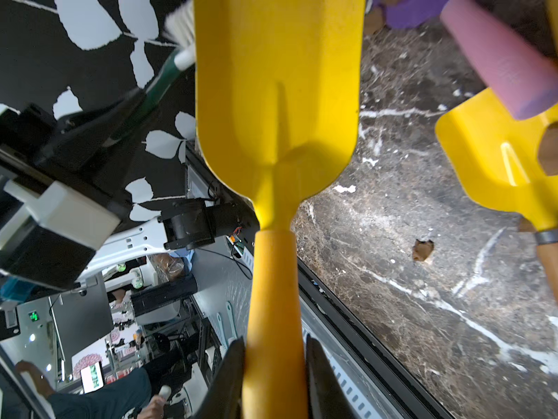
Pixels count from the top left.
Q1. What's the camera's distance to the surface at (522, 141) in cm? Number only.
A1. 17.6

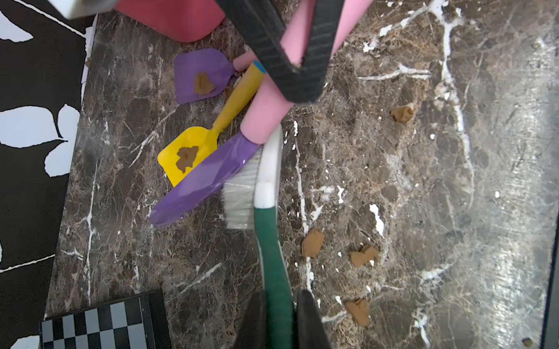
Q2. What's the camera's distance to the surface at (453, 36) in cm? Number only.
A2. 25.1

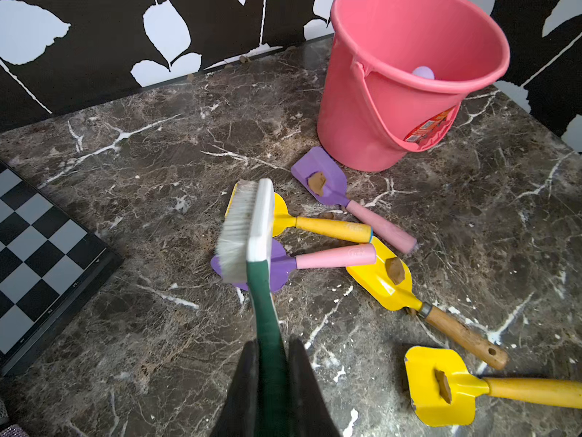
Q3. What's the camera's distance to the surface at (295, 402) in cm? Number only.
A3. 6.8

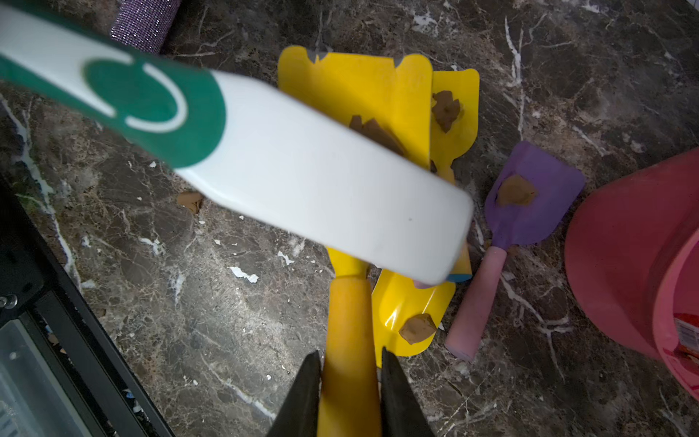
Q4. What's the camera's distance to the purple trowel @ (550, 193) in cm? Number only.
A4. 23.8

